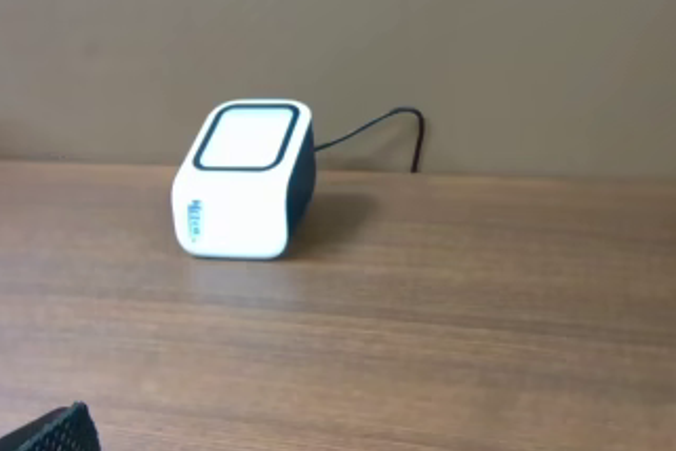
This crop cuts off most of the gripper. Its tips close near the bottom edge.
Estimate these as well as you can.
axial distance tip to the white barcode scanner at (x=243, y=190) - 0.376 m
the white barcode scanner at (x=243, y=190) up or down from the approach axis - down
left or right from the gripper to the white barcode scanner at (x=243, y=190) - left
